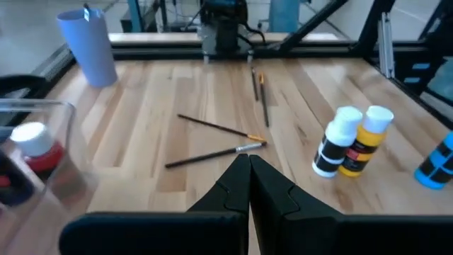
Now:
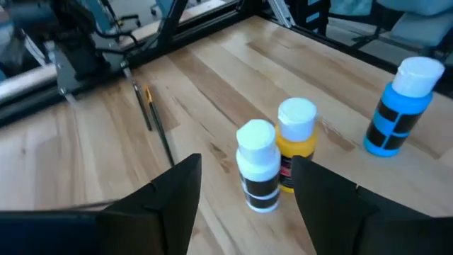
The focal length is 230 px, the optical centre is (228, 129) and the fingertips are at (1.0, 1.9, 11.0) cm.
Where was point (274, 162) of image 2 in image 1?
[353, 136]
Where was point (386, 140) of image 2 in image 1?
[434, 171]
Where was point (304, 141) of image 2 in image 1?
[376, 133]
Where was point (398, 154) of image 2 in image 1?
[440, 190]
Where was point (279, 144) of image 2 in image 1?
[358, 130]
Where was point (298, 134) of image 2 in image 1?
[374, 127]
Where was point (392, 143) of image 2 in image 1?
[438, 176]
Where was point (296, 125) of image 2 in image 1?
[377, 119]
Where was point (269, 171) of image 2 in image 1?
[347, 140]
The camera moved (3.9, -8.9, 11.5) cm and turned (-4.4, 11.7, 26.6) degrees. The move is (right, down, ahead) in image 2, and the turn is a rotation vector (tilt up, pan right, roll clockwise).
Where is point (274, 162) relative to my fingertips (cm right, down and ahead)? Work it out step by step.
Same point in image 1: (353, 136)
Lens distortion: small
Corrected for the turn = (353, 136) rotated by (4.4, -11.7, -26.6) degrees = (287, 77)
Parallax in y = 77 − 162 = -85 px
Pixels from centre = 77 − 129 = -52 px
Depth = (focal length × move down − pixels from centre × move ahead) / parallax = (230 × (-8.9) − (-52) × 11.5) / (-85) = (-2047 − (-598)) / (-85) = -1449 / (-85) = 17.0 cm
Right of the camera = (x − centre x) × depth / focal length = (274 − 228) × 17.0 / 230 = 3.4 cm
Down from the camera = (y − centre y) × depth / focal length = (162 − 129) × 17.0 / 230 = 2.4 cm
Offset = (right, down, depth) − fingertips = (3.4, 2.4, 17.0) − (1.0, 1.9, 11.0) = (2.4, 0.5, 6.0) cm
Between the fingers? no
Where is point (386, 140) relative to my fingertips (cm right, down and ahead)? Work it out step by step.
Same point in image 1: (434, 171)
Lens distortion: small
Corrected for the turn = (434, 171) rotated by (4.4, -11.7, -26.6) degrees = (357, 76)
Parallax in y = 76 − 140 = -64 px
Pixels from centre = 76 − 129 = -53 px
Depth = (focal length × move down − pixels from centre × move ahead) / parallax = (230 × (-8.9) − (-53) × 11.5) / (-64) = (-2047 − (-609.5)) / (-64) = -1437.5 / (-64) = 22.5 cm
Right of the camera ≈ 15.7 cm
Down from the camera ≈ 1.1 cm
Offset = (right, down, depth) − fingertips = (15.7, 1.1, 22.5) − (1.0, 1.9, 11.0) = (14.7, -0.8, 11.5) cm
Between the fingers? no
